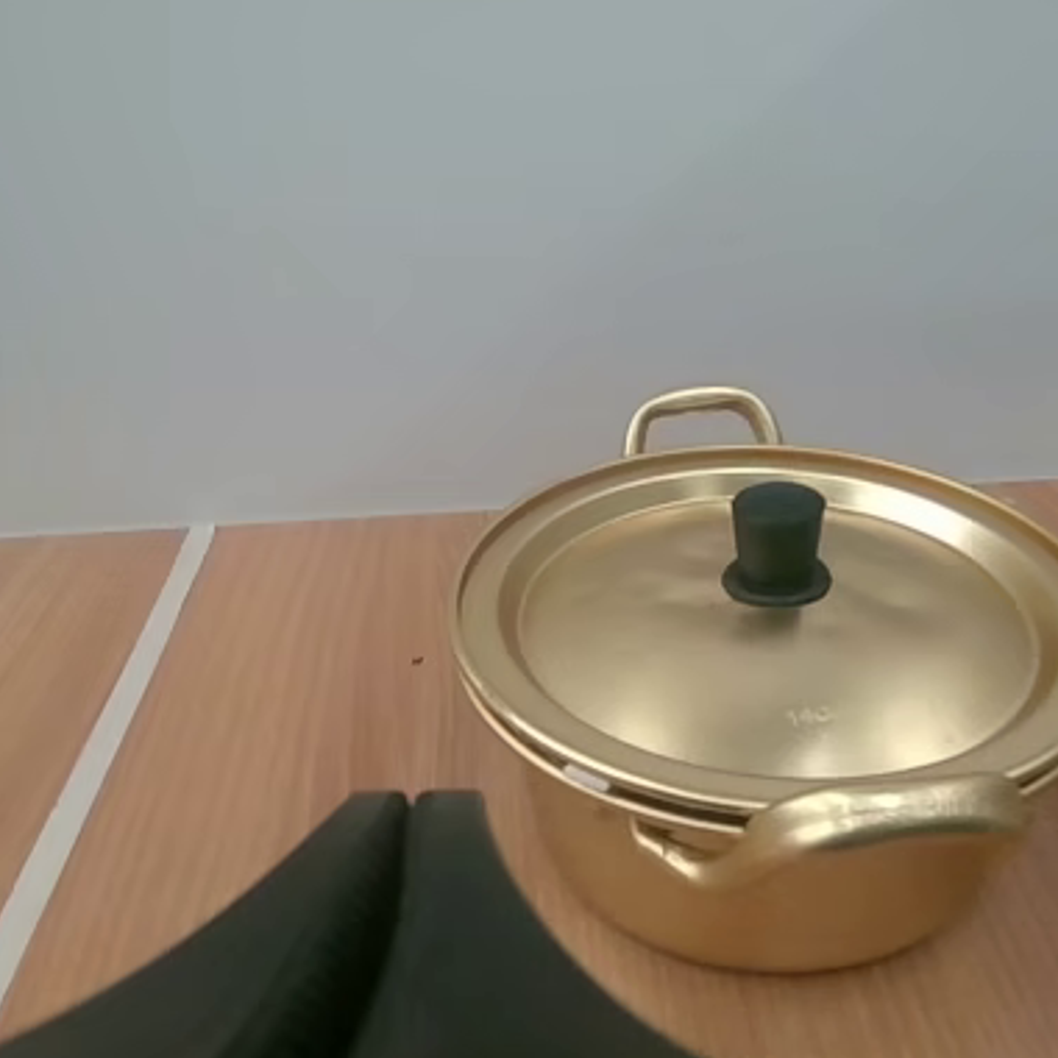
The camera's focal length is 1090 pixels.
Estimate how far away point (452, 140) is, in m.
0.41
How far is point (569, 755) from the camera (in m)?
0.24
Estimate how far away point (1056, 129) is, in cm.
41.7
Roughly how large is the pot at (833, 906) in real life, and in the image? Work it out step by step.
Physical span ≈ 16.7 cm
Edges: (529, 499), (1001, 857)
Span in the image = √((1001 − 529)² + (857 − 499)²) = 592 px
